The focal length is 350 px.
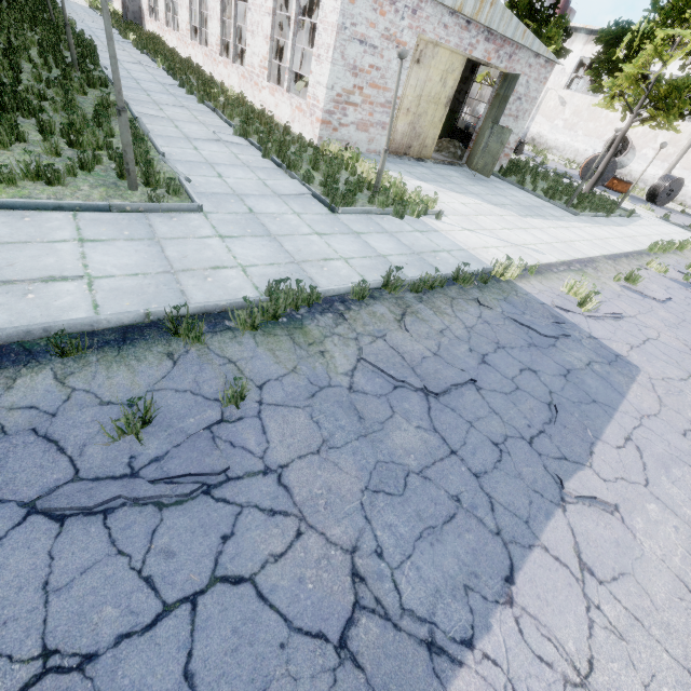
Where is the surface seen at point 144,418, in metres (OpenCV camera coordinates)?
(-1.75, 0.63, 3.01)

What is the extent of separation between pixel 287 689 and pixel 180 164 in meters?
9.59

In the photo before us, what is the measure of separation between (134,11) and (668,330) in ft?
145

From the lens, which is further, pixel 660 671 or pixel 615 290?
pixel 615 290

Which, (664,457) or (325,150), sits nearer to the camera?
(664,457)

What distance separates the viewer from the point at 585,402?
16.6ft

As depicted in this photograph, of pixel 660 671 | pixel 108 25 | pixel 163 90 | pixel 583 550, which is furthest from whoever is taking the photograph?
pixel 163 90

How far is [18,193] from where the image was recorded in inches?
218

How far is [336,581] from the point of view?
8.48ft

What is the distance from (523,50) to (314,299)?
18096 mm

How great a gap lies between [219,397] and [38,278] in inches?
115

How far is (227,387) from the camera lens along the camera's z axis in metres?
3.68

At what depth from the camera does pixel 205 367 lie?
3.67 meters

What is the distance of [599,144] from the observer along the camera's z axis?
33.0 m

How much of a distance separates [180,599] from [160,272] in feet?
13.3

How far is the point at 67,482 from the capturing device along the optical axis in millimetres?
2645

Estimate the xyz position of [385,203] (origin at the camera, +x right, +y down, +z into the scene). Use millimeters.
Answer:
(1025, -3596, 8750)

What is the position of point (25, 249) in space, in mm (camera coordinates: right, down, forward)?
(-4202, -1254, 4535)

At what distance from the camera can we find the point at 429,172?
14734 millimetres

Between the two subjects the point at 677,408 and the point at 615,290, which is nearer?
the point at 677,408

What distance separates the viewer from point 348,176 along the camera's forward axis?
36.4 feet

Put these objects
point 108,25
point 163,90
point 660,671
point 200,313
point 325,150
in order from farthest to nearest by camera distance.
1. point 163,90
2. point 325,150
3. point 108,25
4. point 200,313
5. point 660,671

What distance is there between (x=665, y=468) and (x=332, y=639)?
15.4ft
